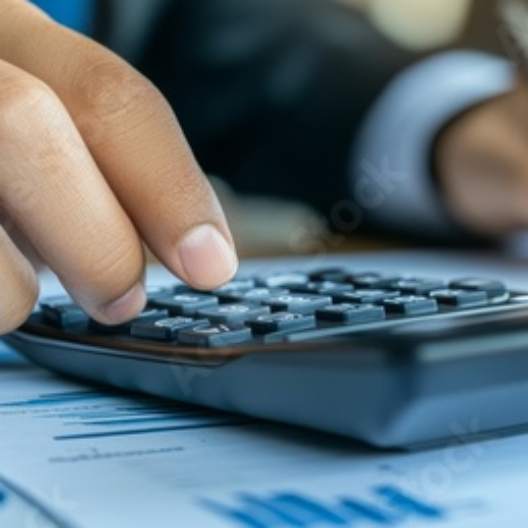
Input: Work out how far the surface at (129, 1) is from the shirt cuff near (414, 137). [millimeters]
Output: About 150 mm.
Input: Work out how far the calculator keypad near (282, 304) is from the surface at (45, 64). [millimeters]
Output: About 91 mm.
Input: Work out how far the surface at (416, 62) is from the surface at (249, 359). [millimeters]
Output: About 382 mm.
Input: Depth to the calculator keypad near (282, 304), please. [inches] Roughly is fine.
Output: The calculator keypad near (282, 304) sits about 19 in away.
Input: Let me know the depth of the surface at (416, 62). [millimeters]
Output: 801 mm or so.
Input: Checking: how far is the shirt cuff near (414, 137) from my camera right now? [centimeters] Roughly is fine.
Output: It's about 77 cm away.
